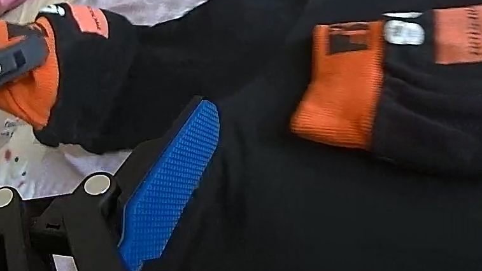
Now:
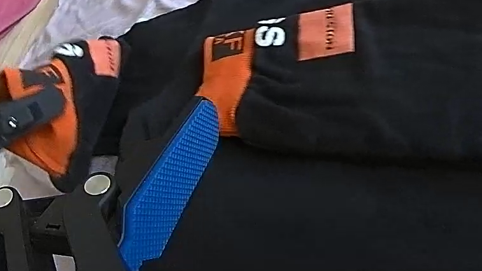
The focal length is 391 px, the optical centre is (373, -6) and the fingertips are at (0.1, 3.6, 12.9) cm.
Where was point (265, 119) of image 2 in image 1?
[403, 130]
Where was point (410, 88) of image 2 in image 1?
out of view
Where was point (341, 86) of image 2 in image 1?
out of view
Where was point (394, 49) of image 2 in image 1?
out of view
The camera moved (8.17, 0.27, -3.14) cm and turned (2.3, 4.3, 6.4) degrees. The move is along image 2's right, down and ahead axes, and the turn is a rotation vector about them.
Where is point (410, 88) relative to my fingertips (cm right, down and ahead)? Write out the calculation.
Same point in image 1: out of view, so can't triangulate
Depth by eye ≈ 23.4 cm
Right of the camera = (x − centre x) × depth ÷ focal length = (410 − 373) × 23.4 ÷ 391 = 2.2 cm
Down from the camera = (y − centre y) × depth ÷ focal length = (88 − (-6)) × 23.4 ÷ 391 = 5.6 cm
Offset = (right, down, depth) − fingertips = (2.2, 5.6, 23.4) − (0.1, 3.6, 12.9) = (2.1, 2.0, 10.5) cm
Between the fingers? no
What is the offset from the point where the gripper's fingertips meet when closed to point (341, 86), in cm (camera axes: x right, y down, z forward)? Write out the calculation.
Same point in image 1: out of view, so can't triangulate
Depth by eye ≈ 24.8 cm
Right of the camera ≈ -2.1 cm
Down from the camera ≈ 6.0 cm
Offset = (right, down, depth) − fingertips = (-2.1, 6.0, 24.8) − (0.1, 3.6, 12.9) = (-2.2, 2.4, 11.9) cm
Between the fingers? no
